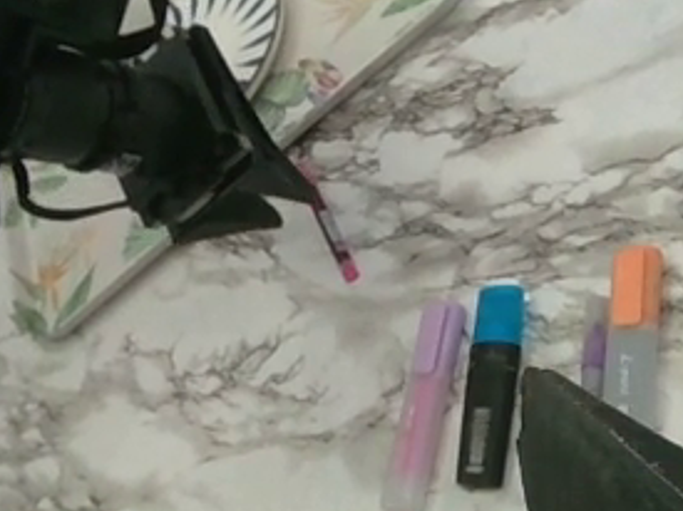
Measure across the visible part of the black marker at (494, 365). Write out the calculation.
Physical size ≈ 10.6 cm
Endpoints: (481, 486), (503, 284)
Size in pixels = √((503 − 481)² + (486 − 284)²) = 203 px
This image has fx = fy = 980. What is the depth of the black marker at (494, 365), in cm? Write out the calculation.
Depth = focal length × physical size / size in pixels = 980 × 10.6 / 203 = 51.2 cm
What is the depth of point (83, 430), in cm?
69.4
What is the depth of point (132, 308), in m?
0.724
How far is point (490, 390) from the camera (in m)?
0.488
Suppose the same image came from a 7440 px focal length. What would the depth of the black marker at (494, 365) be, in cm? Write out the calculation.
Depth = focal length × physical size / size in pixels = 7440 × 10.6 / 203 = 388.5 cm
